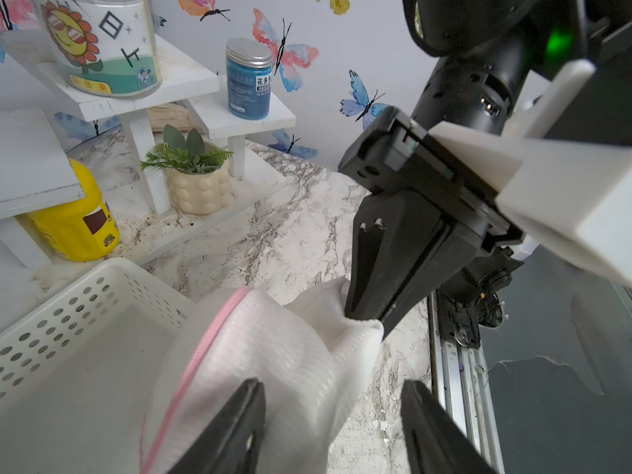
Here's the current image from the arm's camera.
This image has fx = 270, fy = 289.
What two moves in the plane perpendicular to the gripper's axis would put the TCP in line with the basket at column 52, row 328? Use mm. left: 290mm, down: 112mm
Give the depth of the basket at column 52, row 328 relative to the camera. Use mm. 276mm
